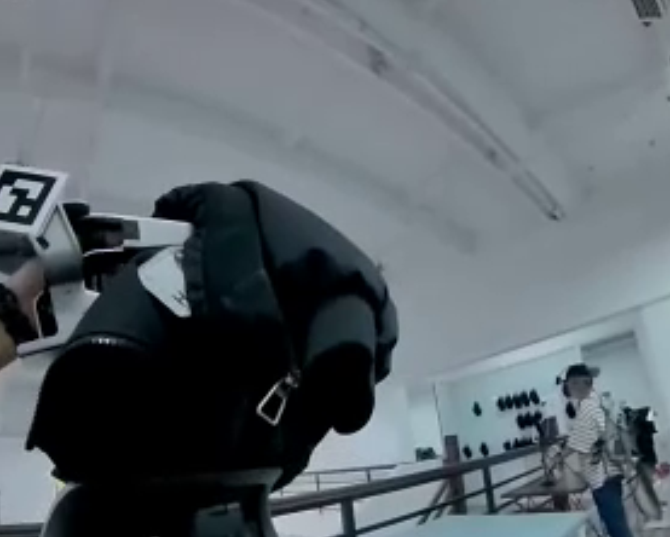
Give the depth of pixel (281, 52) relative to the camera. In m, please. Tell me briefly.
Looks like 2.37 metres.
How much more remote from the camera is pixel (501, 279) than pixel (637, 170), in m? Tell me briefly.
1.12 metres behind.
Could you figure out which of pixel (521, 296) and pixel (647, 245) is farther away? Tell me briefly.
Farther: pixel (521, 296)
Along the viewing direction, how far away is pixel (417, 182), in m? Tell me briefly.
3.65 metres or so.
How far into the scene is pixel (463, 245), counting from the camera, in m? Tell me briefly.
I'd say 4.53 metres.
Taking depth into account, what's the distance between pixel (647, 245) and pixel (637, 170), in m? Tell me briefly.
Best guess: 0.79 metres.
